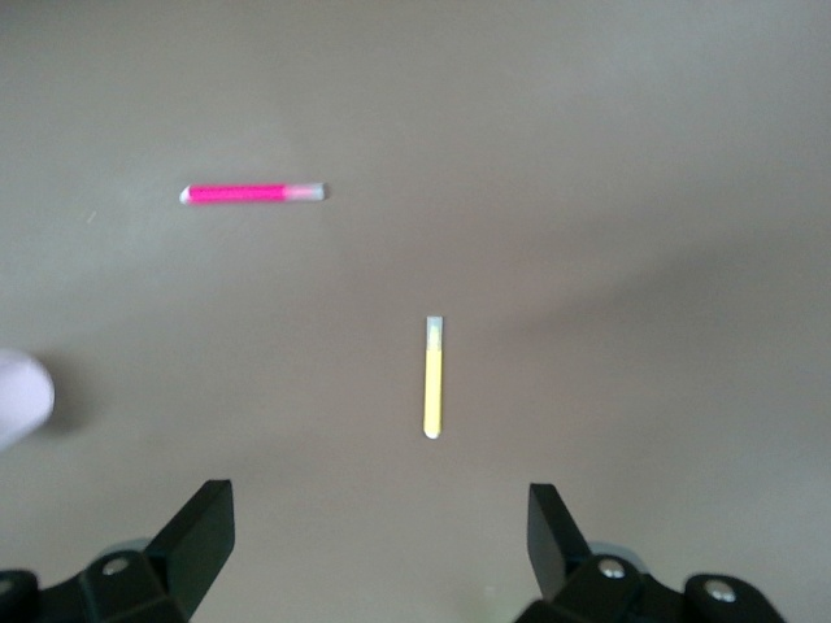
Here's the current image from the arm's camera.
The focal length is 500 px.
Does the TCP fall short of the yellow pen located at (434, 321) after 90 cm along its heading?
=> No
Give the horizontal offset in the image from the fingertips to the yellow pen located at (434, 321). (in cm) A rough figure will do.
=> Right: 3 cm
